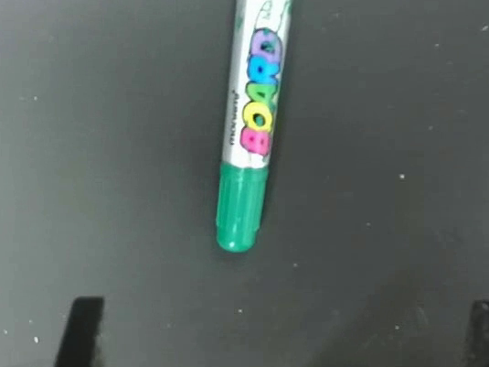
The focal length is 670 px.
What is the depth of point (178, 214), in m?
0.260
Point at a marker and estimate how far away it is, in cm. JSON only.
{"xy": [256, 32], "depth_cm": 22.1}
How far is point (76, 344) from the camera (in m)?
0.132
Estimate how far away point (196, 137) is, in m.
0.251
